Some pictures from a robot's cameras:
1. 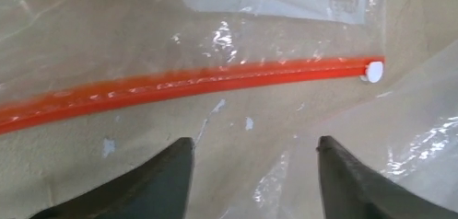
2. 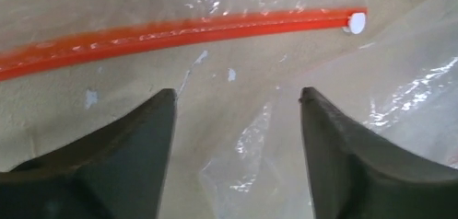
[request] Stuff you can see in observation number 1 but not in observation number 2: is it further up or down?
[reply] up
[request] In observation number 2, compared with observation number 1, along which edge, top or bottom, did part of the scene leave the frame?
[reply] top
